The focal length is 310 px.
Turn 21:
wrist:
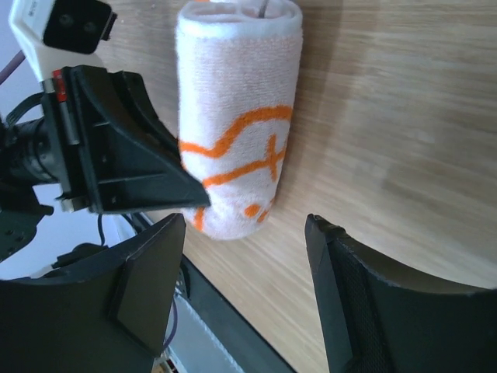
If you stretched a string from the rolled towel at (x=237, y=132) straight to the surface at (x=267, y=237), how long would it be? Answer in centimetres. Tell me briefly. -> About 12.2 cm apart.
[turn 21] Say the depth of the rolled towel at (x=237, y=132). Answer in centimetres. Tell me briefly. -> About 15.5 cm.
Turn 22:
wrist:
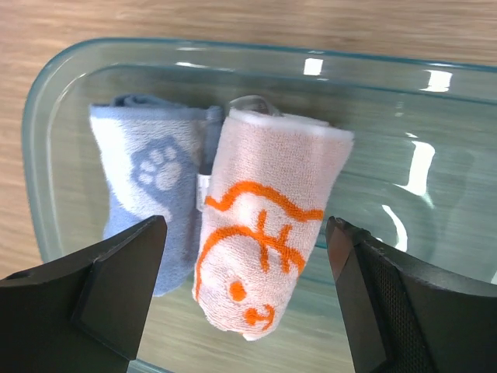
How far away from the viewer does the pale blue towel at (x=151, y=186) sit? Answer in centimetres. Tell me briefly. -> Approximately 19.3 cm.
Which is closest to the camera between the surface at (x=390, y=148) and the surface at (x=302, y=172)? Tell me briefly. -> the surface at (x=302, y=172)
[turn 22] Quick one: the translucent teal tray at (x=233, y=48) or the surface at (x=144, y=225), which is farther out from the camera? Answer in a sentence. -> The translucent teal tray at (x=233, y=48) is the more distant one.
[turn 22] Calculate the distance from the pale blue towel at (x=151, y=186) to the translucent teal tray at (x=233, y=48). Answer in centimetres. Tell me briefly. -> Just about 10.9 cm.
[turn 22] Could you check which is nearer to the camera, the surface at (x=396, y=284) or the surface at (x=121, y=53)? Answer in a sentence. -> The nearer one is the surface at (x=396, y=284).
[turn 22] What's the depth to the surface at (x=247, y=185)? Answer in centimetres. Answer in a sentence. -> The surface at (x=247, y=185) sits about 17.2 cm away.
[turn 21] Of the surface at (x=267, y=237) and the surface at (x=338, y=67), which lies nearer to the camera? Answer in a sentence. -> I'd say the surface at (x=338, y=67).
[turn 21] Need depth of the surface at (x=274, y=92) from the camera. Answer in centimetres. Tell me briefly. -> Depth: 14.5 cm.
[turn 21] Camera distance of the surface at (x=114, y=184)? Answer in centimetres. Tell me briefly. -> Estimated at 21.5 cm.
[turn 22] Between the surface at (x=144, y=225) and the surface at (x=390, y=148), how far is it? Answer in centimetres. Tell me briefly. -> Close to 16.6 cm.
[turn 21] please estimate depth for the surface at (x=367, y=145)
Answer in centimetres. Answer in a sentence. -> The camera is 15.0 cm from the surface at (x=367, y=145).
